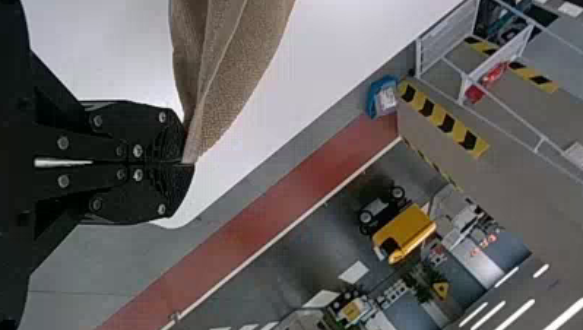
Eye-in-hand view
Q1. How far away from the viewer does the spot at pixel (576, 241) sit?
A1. 1.81m.

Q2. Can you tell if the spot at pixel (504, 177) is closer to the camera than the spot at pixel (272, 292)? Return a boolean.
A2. True

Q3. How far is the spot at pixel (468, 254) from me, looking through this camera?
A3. 11.54m.

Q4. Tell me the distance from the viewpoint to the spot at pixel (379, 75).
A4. 2.19m.

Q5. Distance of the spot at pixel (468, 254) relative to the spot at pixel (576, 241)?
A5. 11.26m.

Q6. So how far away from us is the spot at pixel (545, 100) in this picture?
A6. 2.05m.

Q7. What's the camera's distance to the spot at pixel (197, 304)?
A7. 3.25m.

